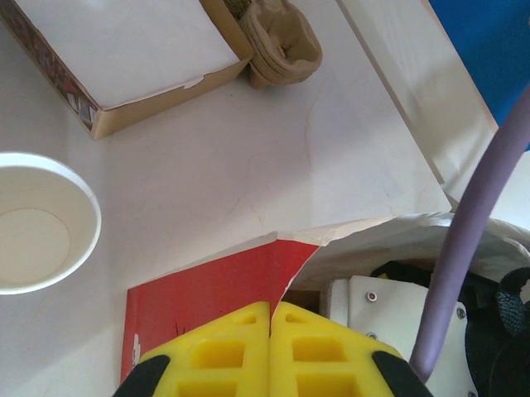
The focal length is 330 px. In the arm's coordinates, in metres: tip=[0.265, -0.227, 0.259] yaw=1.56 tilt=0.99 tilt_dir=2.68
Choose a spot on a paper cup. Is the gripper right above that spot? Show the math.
Paper cup: at (50, 214)
Where the gripper would land: (121, 332)
Offset right in the image ≈ -0.070 m
Offset up in the image ≈ 0.094 m
Image right, in the arm's axes = (cos(yaw), sin(yaw)) = (cos(1.56), sin(1.56)) = (0.011, 1.000)
Image up, in the arm's axes = (-sin(yaw), cos(yaw)) = (-1.000, 0.011)
Move = offset right * image right + offset up * image up = -0.070 * (0.011, 1.000) + 0.094 * (-1.000, 0.011) = (-0.095, -0.069) m
Goal = tip + move = (0.265, -0.227) + (-0.095, -0.069) = (0.170, -0.296) m
Distance to move = sqrt((-0.095)^2 + (-0.069)^2) = 0.117 m
Lined up (within 0.02 m)? 0.117 >= 0.02, so no
